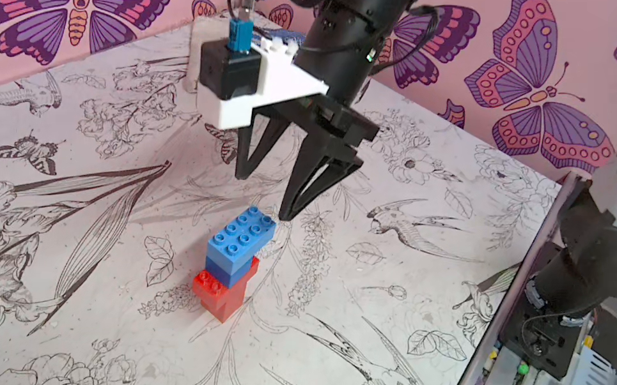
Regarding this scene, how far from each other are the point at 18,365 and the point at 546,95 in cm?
80.4

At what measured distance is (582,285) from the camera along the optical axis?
48.6 cm

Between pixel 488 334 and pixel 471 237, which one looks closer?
pixel 488 334

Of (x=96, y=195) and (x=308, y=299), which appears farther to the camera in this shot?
(x=96, y=195)

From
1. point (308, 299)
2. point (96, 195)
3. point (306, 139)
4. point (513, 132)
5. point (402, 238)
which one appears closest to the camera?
point (306, 139)

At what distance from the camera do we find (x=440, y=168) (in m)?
0.706

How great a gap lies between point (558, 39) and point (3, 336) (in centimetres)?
81.4

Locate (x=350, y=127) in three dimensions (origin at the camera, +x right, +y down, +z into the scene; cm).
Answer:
(2.9, -4.5, 33.5)

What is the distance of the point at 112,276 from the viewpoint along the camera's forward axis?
16.91 inches

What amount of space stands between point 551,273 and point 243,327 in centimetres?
35.5

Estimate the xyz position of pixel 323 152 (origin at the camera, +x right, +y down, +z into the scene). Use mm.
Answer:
(9, -27, 328)

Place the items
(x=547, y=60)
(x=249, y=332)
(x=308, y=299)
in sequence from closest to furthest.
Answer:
(x=249, y=332) → (x=308, y=299) → (x=547, y=60)

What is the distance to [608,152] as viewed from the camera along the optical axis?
29.06 inches

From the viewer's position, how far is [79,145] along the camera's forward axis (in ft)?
1.818

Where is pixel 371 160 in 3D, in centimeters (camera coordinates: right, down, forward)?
(9.0, -4.3, 67.5)

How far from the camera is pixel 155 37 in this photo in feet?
2.599

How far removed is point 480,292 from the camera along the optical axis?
541 millimetres

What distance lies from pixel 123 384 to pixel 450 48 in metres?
0.720

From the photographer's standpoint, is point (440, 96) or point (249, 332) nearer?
point (249, 332)

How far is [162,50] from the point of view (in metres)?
0.766

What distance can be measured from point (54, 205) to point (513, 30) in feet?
2.349

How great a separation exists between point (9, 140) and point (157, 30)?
40.7 cm

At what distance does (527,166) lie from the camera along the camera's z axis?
2.499 feet
